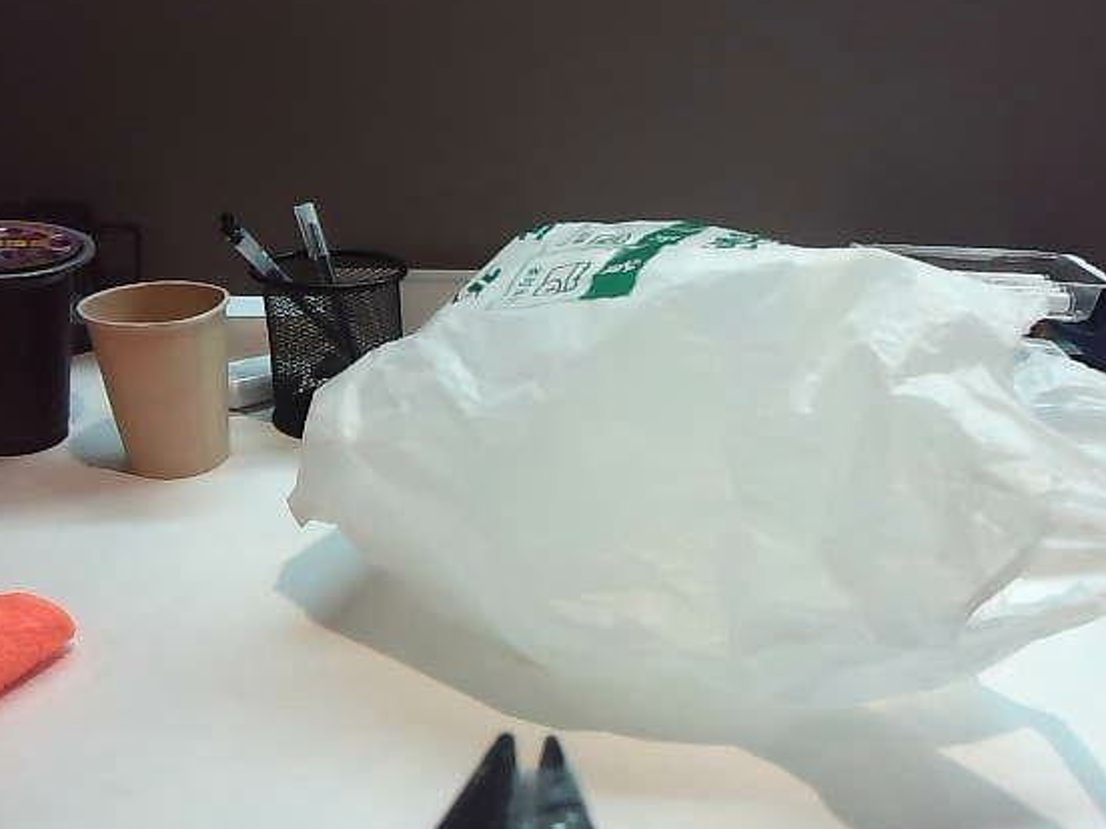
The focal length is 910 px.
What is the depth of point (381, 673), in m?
0.36
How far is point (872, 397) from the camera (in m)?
0.29
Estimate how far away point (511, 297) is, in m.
0.37
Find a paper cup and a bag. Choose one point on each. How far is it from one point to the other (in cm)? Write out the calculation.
Paper cup: pixel (161, 375), depth ≈ 47.2 cm
Bag: pixel (758, 467), depth ≈ 31.4 cm
Difference in the image plane ≈ 28.6 cm
Depth difference = 47.2 - 31.4 = 15.8 cm
Total distance = √(difference in the image plane² + depth difference²) = √(28.6² + 15.8²) = 32.7 cm
